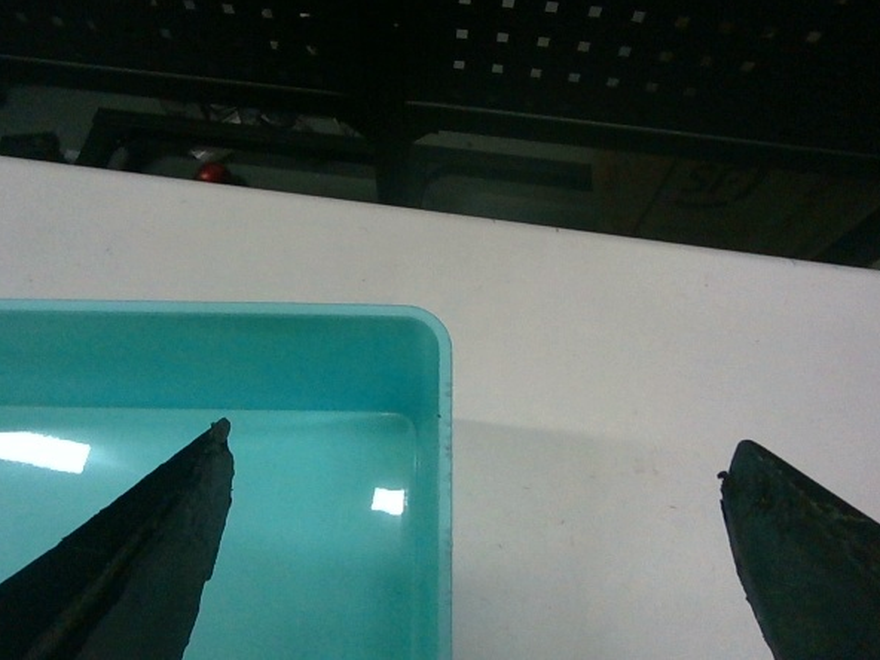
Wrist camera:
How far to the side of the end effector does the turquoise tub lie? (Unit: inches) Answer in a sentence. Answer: To be in line with the turquoise tub, the fingertips should slide 1.7 inches left.
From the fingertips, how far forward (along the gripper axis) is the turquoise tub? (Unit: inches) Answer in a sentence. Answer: Measured along the approach axis, the fingertips are short of the turquoise tub by 3.3 inches.
